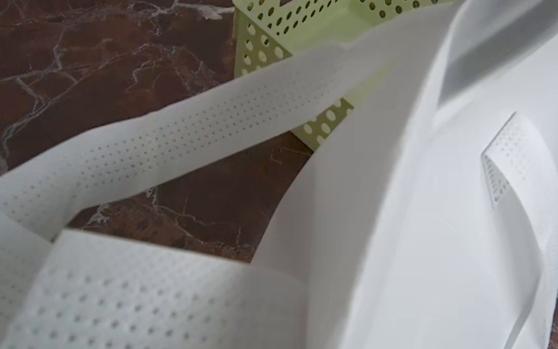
Q1. depth from camera for the spot at pixel (238, 87)
A: 0.11 metres B: 0.16 metres
A1. B: 0.16 metres

Q2. Camera distance of the spot at pixel (150, 324)?
A: 0.14 metres B: 0.03 metres C: 0.07 metres
A2. C: 0.07 metres

Q3. Now determine: the spot at pixel (480, 240) or the spot at pixel (213, 263), which is farther from the camera?
A: the spot at pixel (213, 263) B: the spot at pixel (480, 240)
A3. B: the spot at pixel (480, 240)

Q4. What's the distance to the spot at pixel (553, 146) from the camera position?
A: 1.72 metres B: 0.79 metres C: 0.17 metres D: 0.36 metres
A4. C: 0.17 metres

Q5. how far is the spot at pixel (213, 263) from the spot at pixel (480, 240) in real life
A: 0.13 metres B: 0.24 metres
A5. A: 0.13 metres

Q6. How far from the camera would you say the spot at pixel (150, 272) is?
A: 0.14 metres B: 0.04 metres C: 0.07 metres D: 0.28 metres
A6. C: 0.07 metres

